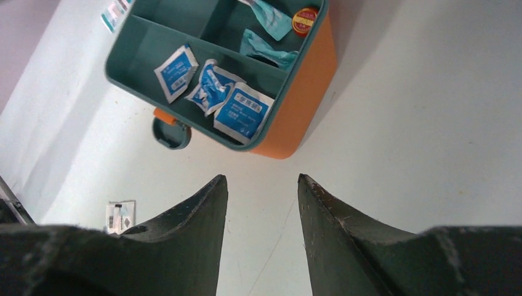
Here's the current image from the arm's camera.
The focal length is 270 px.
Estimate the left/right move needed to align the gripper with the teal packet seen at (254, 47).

left 0.008 m

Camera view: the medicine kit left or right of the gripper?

left

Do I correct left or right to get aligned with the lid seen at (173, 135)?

left

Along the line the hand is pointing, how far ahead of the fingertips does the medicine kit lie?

0.153 m

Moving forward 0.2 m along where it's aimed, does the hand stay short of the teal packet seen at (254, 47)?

no

